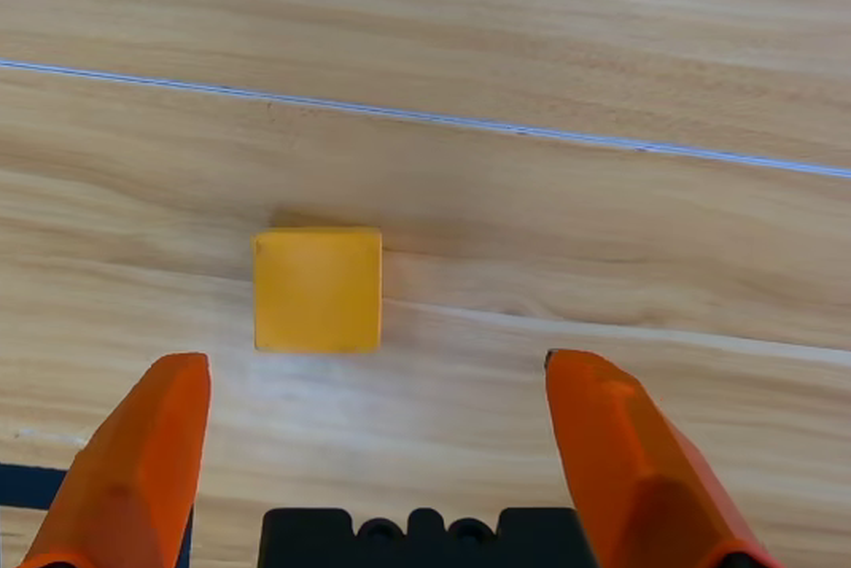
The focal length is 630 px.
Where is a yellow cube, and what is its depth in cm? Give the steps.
Location: (317, 277)
Opposite edges: (255, 290), (380, 290)
Size in pixels = 380 − 255 = 125 px
True size ≈ 4.0 cm
Distance from the camera = focal length × true size / size in pixels = 630 × 4.0 / 125 = 20.2 cm
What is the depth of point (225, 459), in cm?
25.4
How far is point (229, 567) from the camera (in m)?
0.267
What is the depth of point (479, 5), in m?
0.210
